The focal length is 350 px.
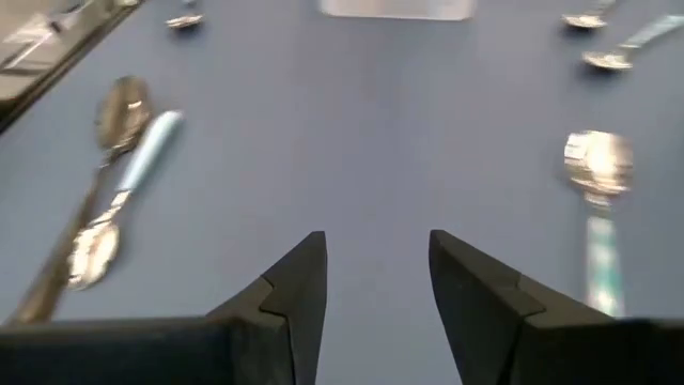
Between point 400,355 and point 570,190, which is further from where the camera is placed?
point 570,190

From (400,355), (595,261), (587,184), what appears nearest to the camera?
(400,355)

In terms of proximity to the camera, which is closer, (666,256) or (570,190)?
(666,256)

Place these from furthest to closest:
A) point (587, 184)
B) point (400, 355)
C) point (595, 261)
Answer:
1. point (587, 184)
2. point (595, 261)
3. point (400, 355)

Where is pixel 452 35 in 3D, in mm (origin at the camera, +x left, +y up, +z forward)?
(-125, 176, 390)

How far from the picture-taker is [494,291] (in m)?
0.07

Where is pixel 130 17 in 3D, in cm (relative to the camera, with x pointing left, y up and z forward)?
(27.4, 22.6, 44.7)

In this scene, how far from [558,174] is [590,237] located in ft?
0.18

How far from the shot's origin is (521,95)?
319mm

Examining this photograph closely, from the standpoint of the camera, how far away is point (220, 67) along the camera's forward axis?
36.2 centimetres

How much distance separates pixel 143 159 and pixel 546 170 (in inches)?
12.27

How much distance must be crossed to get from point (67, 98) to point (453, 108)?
1.211 feet

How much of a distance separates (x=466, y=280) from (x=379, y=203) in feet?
0.54

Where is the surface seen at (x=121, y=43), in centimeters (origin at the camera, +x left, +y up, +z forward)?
(25.9, 17.4, 40.4)

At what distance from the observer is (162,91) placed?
339 millimetres

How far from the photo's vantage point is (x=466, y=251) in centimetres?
8.9

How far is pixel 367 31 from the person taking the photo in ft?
1.32

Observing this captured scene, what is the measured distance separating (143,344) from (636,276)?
263 mm

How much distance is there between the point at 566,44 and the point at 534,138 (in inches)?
6.74

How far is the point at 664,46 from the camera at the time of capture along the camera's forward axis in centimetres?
36.5

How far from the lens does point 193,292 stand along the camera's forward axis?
0.682 feet

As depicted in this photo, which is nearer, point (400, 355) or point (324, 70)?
point (400, 355)

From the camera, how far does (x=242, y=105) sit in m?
0.32
